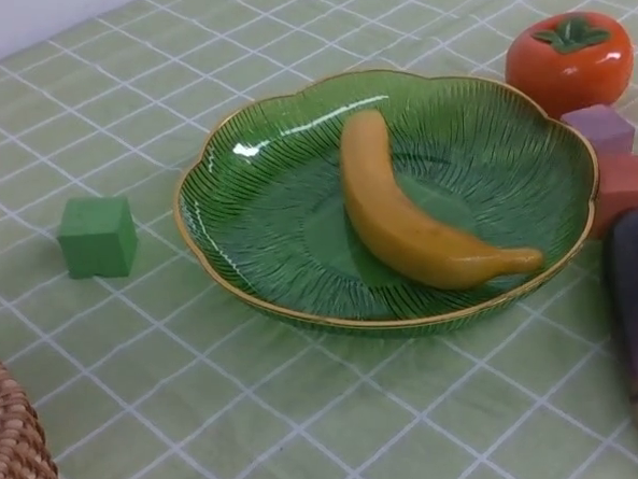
What's the camera depth reading for the surface at column 340, row 268? Tell me briefly.
Answer: 537 millimetres from the camera.
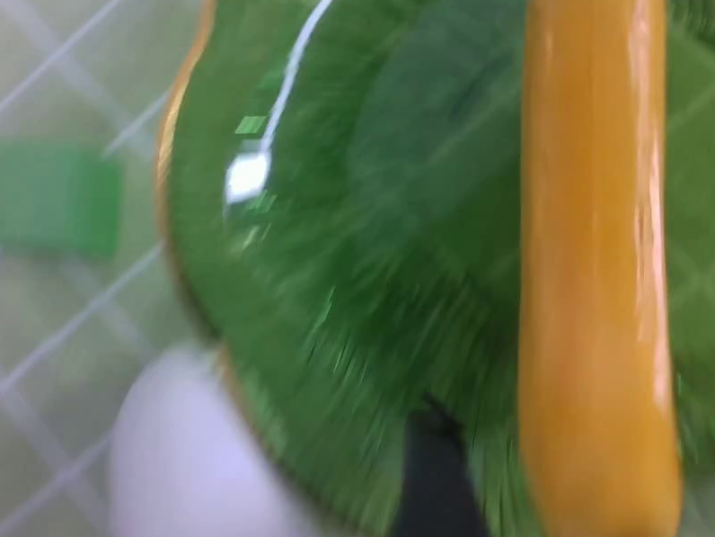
What's the camera depth reading for the surface at column 519, row 485? Tell me briefly.
Answer: 237 millimetres from the camera.
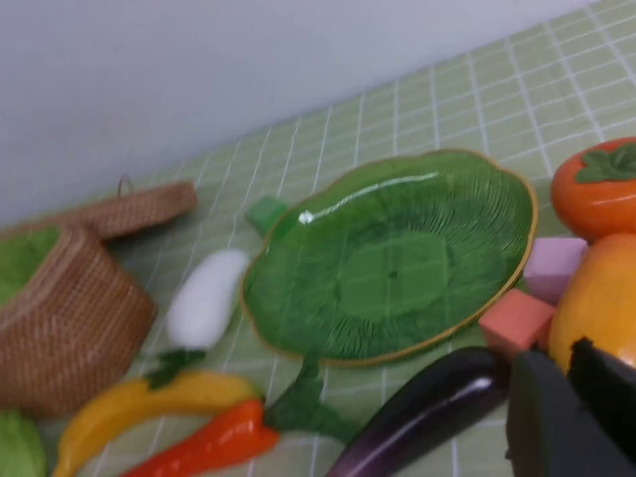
What's the camera depth reading for the surface at column 269, row 118? Tell me briefly.
Answer: 869 millimetres from the camera.
